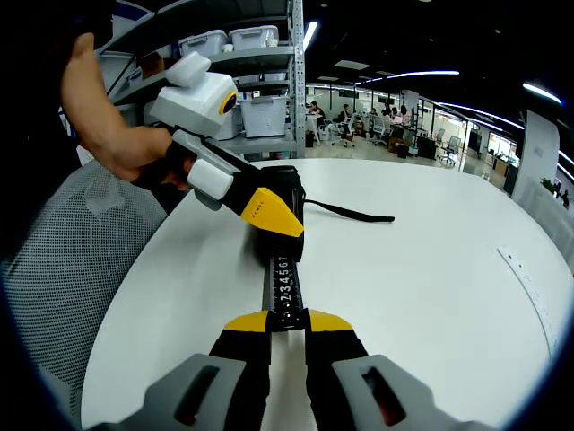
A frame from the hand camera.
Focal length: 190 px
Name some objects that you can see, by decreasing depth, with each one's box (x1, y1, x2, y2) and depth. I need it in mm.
- office chair: [368, 116, 393, 146], 4211 mm
- brown cardboard box: [388, 137, 408, 153], 3798 mm
- gray metal shelf: [237, 80, 289, 91], 1727 mm
- clear plastic storage box: [213, 105, 243, 140], 1091 mm
- clear plastic storage box: [240, 96, 286, 138], 1008 mm
- gray metal shelf: [207, 130, 298, 154], 968 mm

